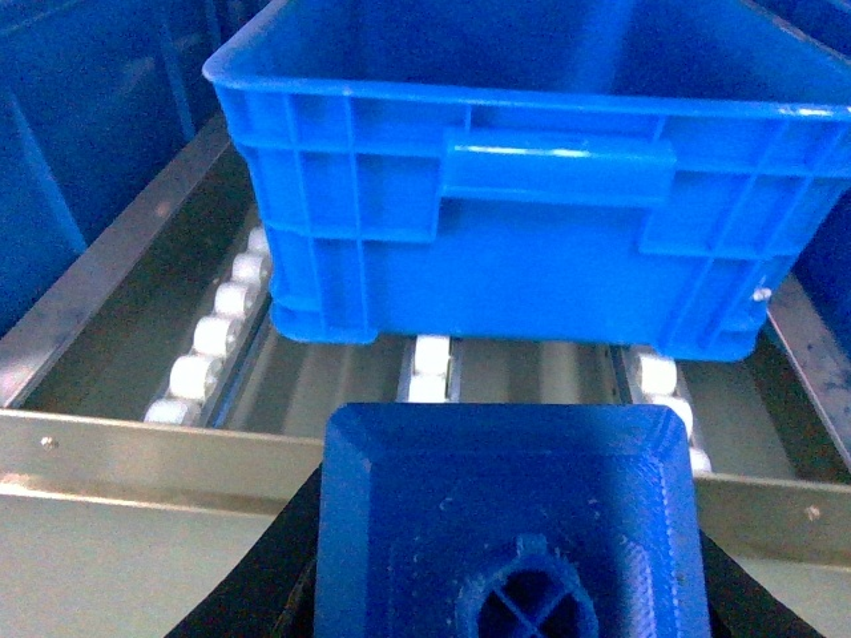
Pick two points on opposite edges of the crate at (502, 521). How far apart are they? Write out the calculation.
True size ≈ 4.4 cm
Endpoints: (321, 521), (696, 521)
Size in pixels = 696 − 321 = 375 px
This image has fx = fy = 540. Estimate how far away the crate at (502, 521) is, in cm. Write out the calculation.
Distance from the camera = focal length × true size / size in pixels = 540 × 4.4 / 375 = 6.3 cm
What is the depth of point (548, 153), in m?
0.230
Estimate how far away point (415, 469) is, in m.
0.060
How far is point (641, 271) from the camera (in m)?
0.292
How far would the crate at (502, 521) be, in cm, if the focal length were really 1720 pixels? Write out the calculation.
Distance from the camera = focal length × true size / size in pixels = 1720 × 4.4 / 375 = 20.2 cm
